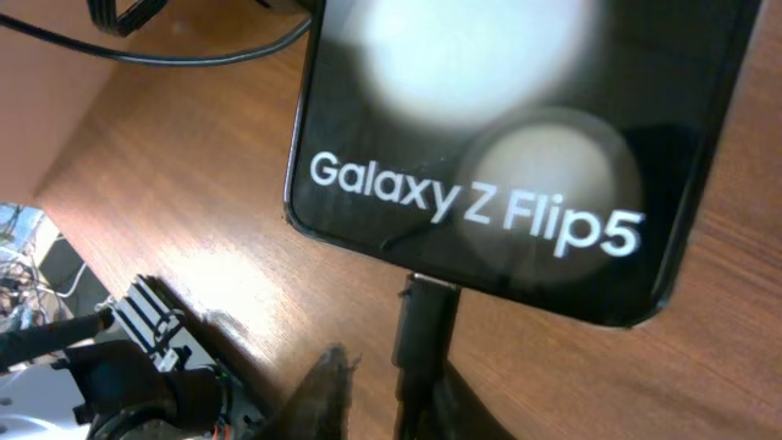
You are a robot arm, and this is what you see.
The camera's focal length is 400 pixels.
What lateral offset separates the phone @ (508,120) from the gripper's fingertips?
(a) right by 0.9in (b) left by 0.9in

(a) right by 0.9in

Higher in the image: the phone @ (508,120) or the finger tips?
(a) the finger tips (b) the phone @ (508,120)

(b) the phone @ (508,120)

